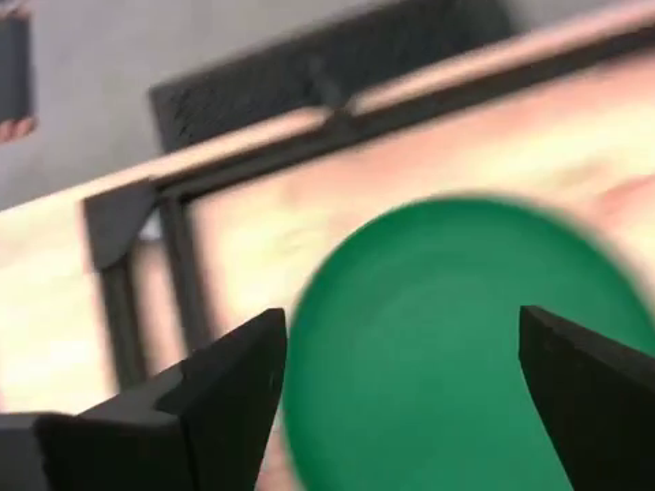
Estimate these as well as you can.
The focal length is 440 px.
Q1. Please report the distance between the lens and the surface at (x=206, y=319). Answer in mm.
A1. The surface at (x=206, y=319) appears at a camera distance of 346mm.

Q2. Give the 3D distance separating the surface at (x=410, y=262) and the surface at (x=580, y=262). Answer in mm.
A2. The distance from the surface at (x=410, y=262) to the surface at (x=580, y=262) is 117mm.

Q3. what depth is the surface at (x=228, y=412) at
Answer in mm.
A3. The range from the camera to the surface at (x=228, y=412) is 72mm.

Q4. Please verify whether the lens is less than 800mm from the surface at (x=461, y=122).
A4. yes

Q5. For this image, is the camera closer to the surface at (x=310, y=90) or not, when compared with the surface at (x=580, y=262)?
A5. no

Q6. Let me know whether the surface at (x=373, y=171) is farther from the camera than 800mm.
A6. no

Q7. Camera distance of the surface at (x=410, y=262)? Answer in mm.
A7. The z-distance from the camera to the surface at (x=410, y=262) is 318mm.

